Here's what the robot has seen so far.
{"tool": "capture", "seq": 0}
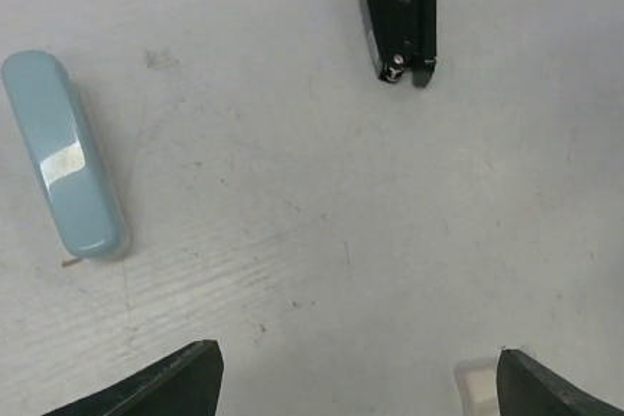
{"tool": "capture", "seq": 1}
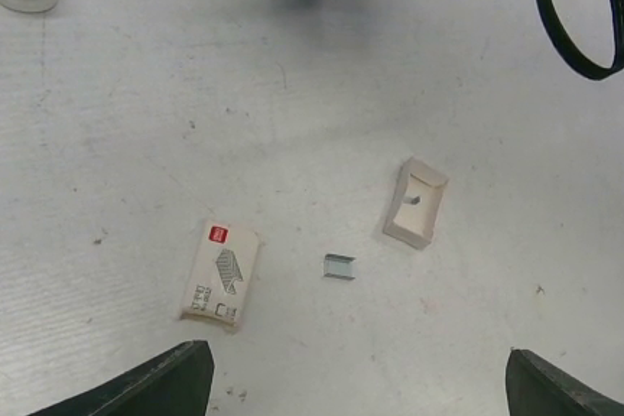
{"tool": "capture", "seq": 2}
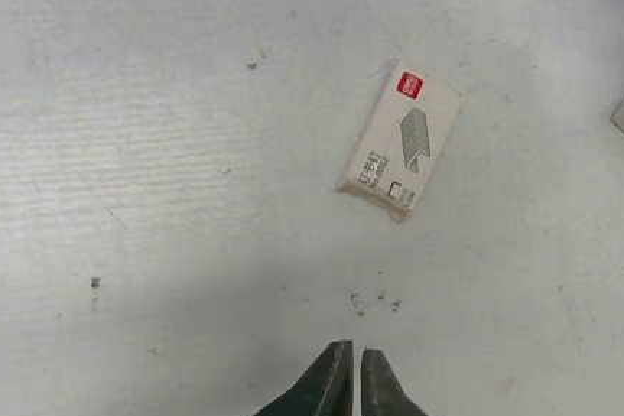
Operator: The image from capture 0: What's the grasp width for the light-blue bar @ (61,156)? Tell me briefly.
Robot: 3.0 centimeters, roughly.
